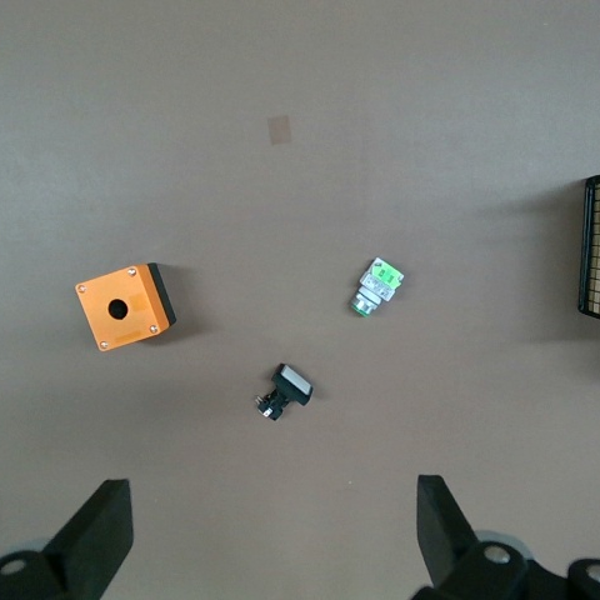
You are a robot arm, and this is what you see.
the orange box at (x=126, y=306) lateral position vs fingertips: 18 cm to the left
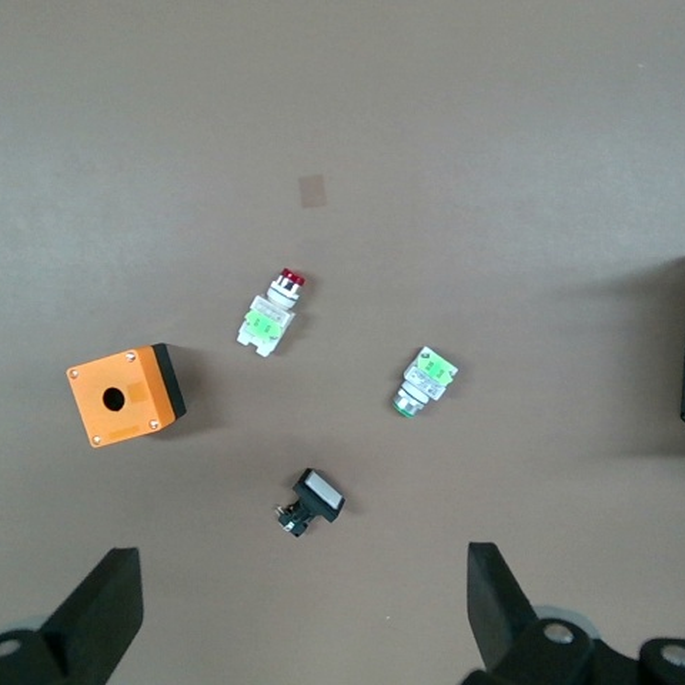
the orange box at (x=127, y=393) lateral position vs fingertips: 18 cm to the left
